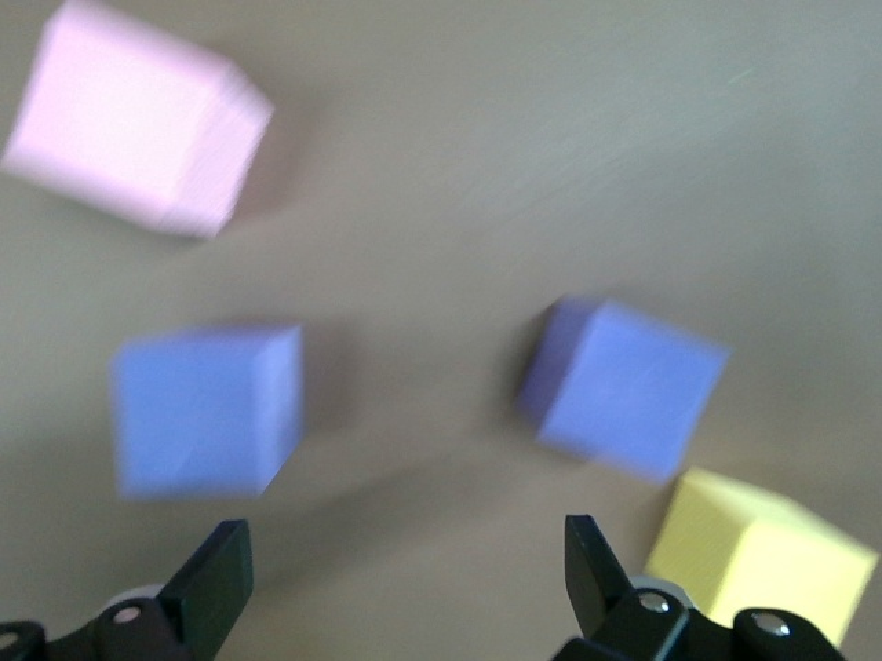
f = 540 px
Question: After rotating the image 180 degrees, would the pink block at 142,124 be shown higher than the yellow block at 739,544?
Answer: no

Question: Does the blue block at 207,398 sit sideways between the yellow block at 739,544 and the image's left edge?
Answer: yes

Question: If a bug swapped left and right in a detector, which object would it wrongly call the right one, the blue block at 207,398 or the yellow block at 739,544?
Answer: the blue block

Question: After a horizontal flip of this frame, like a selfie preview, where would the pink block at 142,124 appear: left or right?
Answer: right

